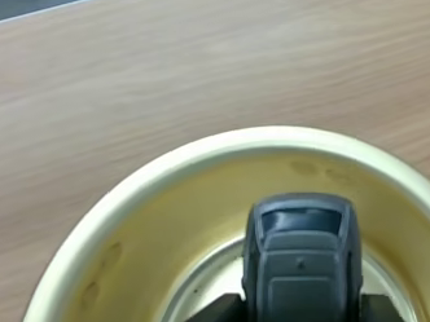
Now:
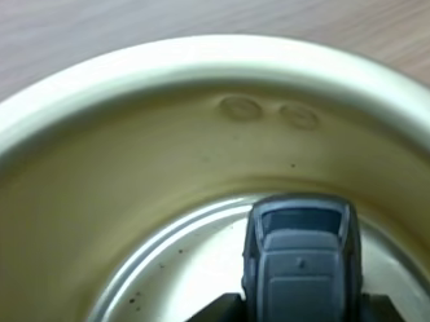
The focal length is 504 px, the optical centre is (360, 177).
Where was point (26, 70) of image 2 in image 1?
[130, 123]
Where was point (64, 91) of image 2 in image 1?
[208, 151]
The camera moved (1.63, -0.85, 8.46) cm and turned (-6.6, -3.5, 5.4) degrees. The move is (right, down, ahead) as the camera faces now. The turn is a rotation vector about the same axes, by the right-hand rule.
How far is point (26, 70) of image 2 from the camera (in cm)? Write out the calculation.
Match in image 1: (130, 123)
Lens distortion: too large to triangulate
Depth ≈ 19.4 cm
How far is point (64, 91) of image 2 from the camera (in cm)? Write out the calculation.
Match in image 1: (208, 151)
Lens distortion: too large to triangulate
Depth ≈ 10.8 cm
